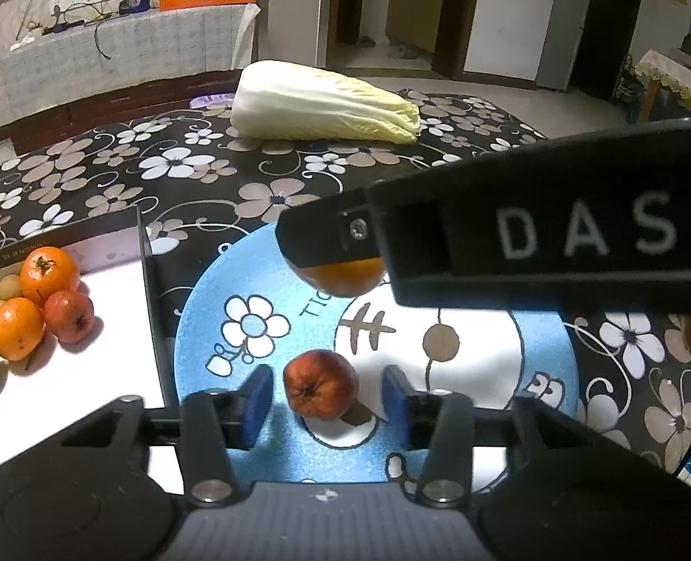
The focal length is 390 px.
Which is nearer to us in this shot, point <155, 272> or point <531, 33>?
point <155, 272>
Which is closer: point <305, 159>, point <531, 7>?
point <305, 159>
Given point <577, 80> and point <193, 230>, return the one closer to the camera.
point <193, 230>
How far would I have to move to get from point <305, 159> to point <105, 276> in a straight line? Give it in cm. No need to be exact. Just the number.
22
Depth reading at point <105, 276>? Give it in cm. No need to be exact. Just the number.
23
